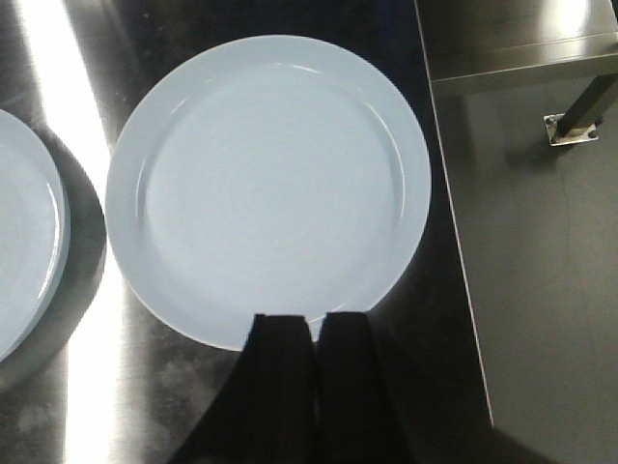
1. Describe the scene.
Two pale, empty plates sit on a reflective metal surface, one of them cut off at the left edge. Dark gripper fingers reach in from the bottom. On the right there is a grey floor and part of another metal structure with a leg.
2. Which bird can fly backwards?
The hummingbird
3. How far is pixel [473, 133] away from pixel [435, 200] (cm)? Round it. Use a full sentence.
Between pixel [473, 133] and pixel [435, 200], the distance is 95 cm.
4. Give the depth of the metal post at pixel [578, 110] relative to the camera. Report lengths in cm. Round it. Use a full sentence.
Along the camera's viewing axis, the metal post at pixel [578, 110] is 92 cm out.
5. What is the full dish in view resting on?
It is resting on a shiny metal table.
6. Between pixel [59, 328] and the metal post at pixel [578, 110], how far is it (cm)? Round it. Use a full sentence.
The direct distance between the metal post at pixel [578, 110] and pixel [59, 328] works out to 96 cm.
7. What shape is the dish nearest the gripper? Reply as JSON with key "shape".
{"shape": "round"}
